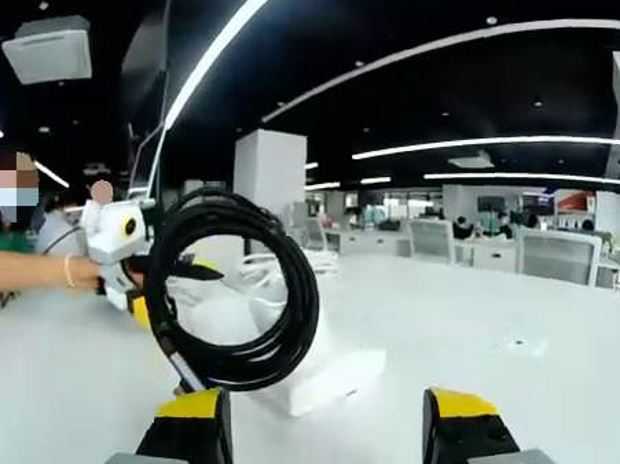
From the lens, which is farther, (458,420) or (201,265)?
(201,265)

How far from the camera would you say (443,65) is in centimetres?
256.1

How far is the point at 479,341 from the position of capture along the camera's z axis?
0.855 feet

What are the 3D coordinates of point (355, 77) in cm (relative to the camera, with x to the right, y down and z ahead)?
(52.3, -193.6, 321.4)

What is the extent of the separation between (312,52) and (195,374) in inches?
131.11

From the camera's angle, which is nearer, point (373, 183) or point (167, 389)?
point (167, 389)

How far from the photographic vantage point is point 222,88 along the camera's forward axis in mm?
3593

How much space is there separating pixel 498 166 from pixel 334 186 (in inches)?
121.29

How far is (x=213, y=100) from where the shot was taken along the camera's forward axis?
3911 millimetres

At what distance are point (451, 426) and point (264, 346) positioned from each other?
97mm

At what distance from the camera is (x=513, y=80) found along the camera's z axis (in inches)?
90.84

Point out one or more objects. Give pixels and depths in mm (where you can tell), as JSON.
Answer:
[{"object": "coil", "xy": [234, 290]}, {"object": "strip", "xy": [301, 321], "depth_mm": 142}]

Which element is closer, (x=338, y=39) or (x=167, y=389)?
(x=167, y=389)

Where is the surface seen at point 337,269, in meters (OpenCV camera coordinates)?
(0.060, 0.083, 0.636)

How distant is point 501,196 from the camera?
164.64 inches

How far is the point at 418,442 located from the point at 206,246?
2141 millimetres

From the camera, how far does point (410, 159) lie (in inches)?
194.62

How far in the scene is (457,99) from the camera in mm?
3140
